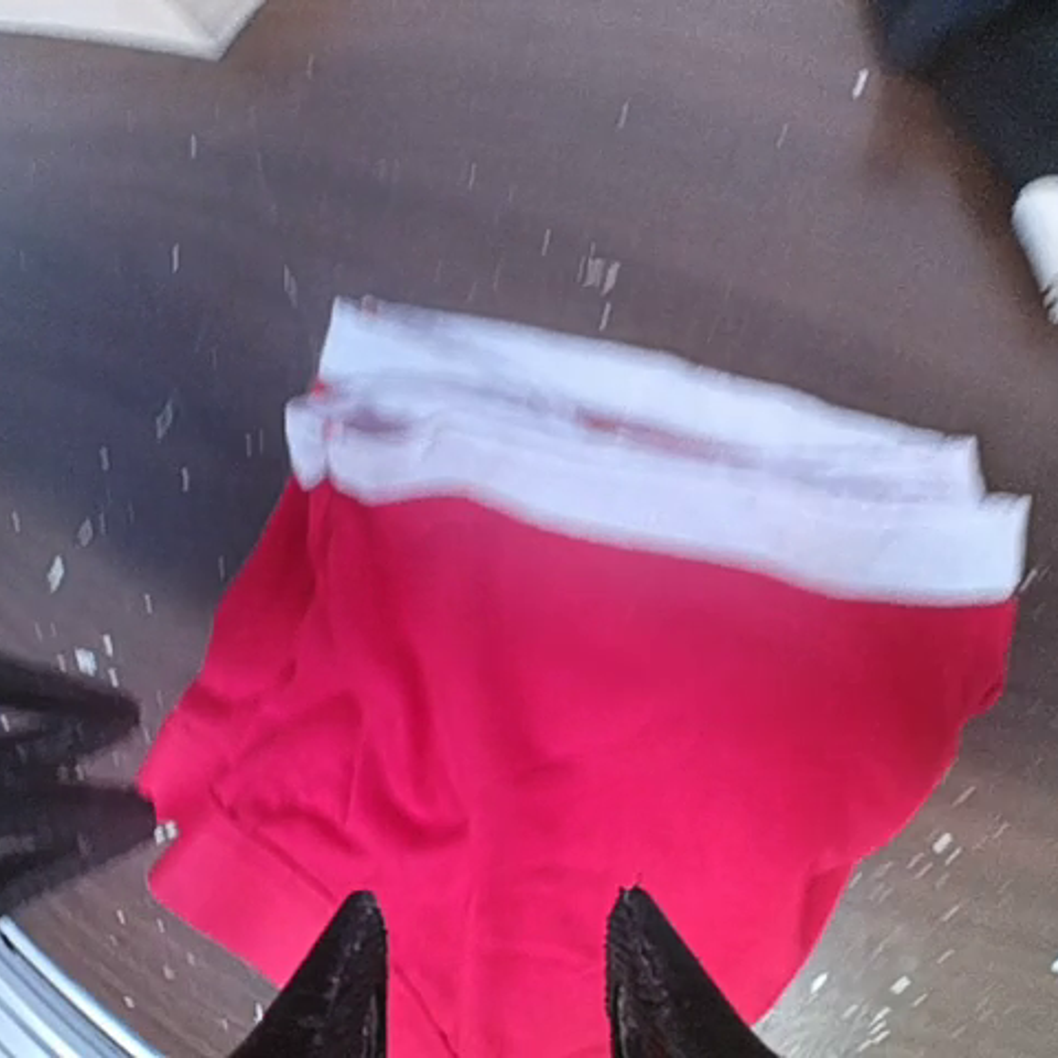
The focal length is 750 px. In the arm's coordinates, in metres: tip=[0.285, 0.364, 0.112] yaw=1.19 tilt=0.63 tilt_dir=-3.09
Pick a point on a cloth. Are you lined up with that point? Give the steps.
Cloth: at (589, 618)
Going straight down, the gripper lands at: (605, 793)
Offset right in the picture ~ -0.003 m
Offset up in the picture ~ 0.045 m
Picture right, in the arm's axes = (cos(yaw), sin(yaw)) = (cos(1.19), sin(1.19)) = (0.372, 0.928)
Picture up, in the arm's axes = (-sin(yaw), cos(yaw)) = (-0.928, 0.372)
Move = offset right * picture right + offset up * picture up = -0.003 * (0.372, 0.928) + 0.045 * (-0.928, 0.372) = (-0.043, 0.014) m
Target = tip + move = (0.285, 0.364) + (-0.043, 0.014) = (0.242, 0.378) m
Length of the move = sqrt((-0.043)**2 + 0.014**2) = 0.045 m
Lined up (within 0.02 m)? 0.045 >= 0.02, so no
